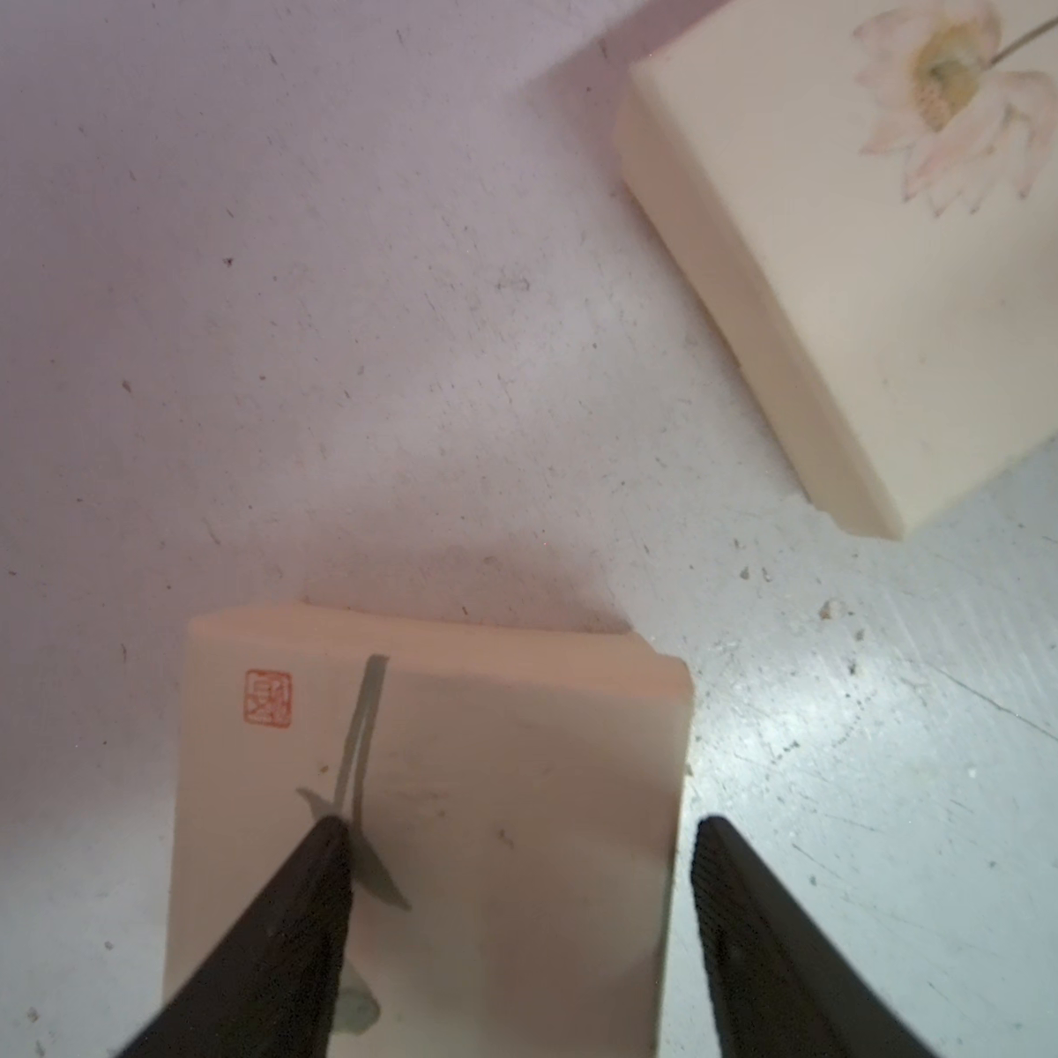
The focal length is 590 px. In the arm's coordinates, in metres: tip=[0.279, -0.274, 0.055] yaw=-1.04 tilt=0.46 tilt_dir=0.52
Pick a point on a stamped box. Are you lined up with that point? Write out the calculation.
Stamped box: pixel (497, 724)
Spot straight below the gripper: (521, 844)
Error right in the picture ≈ -0.004 m
Error up in the picture ≈ 0.019 m
Picture right, in the arm's axes = (cos(yaw), sin(yaw)) = (cos(-1.04), sin(-1.04)) = (0.506, -0.862)
Picture up, in the arm's axes = (-sin(yaw), cos(yaw)) = (0.862, 0.506)
Move = error right × picture right + error up × picture up = -0.004 × (0.506, -0.862) + 0.019 × (0.862, 0.506) = (0.014, 0.013) m
Target = tip + move = (0.279, -0.274) + (0.014, 0.013) = (0.293, -0.261) m
Distance to move = √(0.014² + 0.013²) = 0.019 m
Lined up (within 0.02 m)? 0.019 < 0.02, so yes
